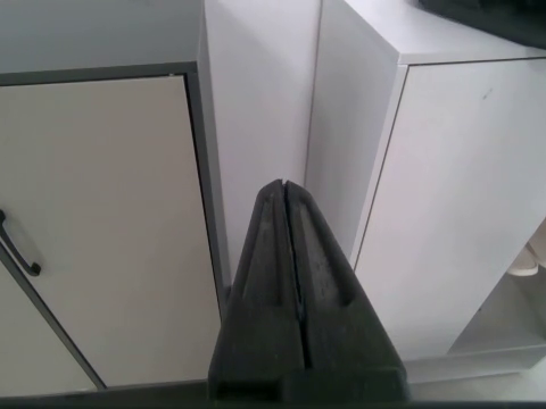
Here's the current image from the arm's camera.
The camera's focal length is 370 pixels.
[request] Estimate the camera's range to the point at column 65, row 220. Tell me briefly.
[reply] It's 382 mm away.
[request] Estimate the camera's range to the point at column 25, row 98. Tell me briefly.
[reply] It's 291 mm away.
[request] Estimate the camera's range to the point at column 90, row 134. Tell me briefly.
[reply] It's 321 mm away.
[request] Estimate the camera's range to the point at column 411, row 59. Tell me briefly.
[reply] It's 317 mm away.
